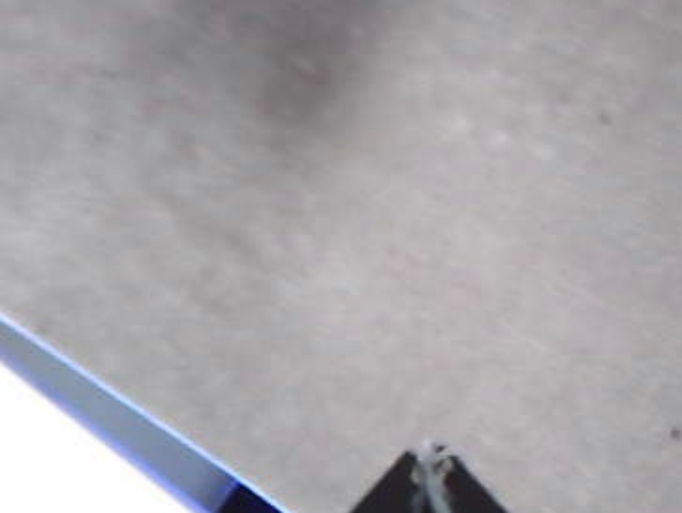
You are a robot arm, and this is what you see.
1. How far back from the lens is pixel (x=468, y=410)?
Approximately 40.8 centimeters.
2. From this vantage point, how far off is pixel (x=468, y=173)?
Approximately 44.7 centimeters.
3. Distance from pixel (x=508, y=406) to pixel (x=155, y=200)?
Approximately 23.6 centimeters.
4. Let me know whether pixel (x=147, y=47) is farther from the camera than 26 centimeters. Return a boolean.
True
5. Need depth of pixel (x=119, y=256) from the camera.
Approximately 49.9 centimeters.
